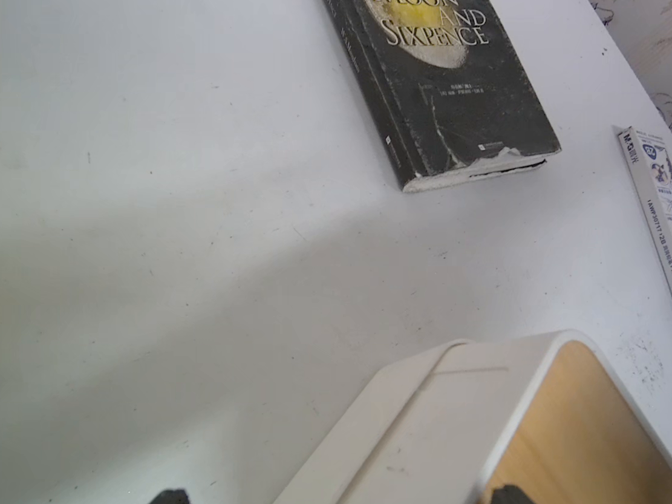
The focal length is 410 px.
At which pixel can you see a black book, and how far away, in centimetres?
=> (430, 49), 30.4 centimetres
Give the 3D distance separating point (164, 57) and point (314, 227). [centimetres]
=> My estimate is 12.1 centimetres.
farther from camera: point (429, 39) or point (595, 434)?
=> Farther: point (429, 39)
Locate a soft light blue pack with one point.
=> I can't tell, because I don't see any soft light blue pack.
